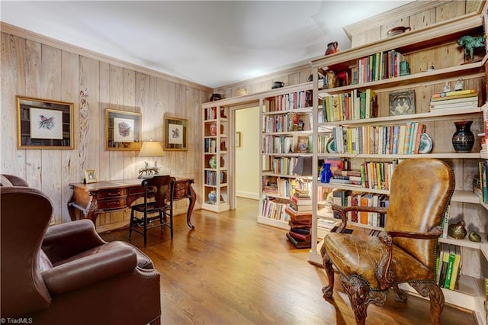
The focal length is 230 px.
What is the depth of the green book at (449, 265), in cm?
177.8
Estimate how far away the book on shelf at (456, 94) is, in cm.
174.9
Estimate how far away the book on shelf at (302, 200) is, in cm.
307.2
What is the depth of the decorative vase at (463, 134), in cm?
174.5
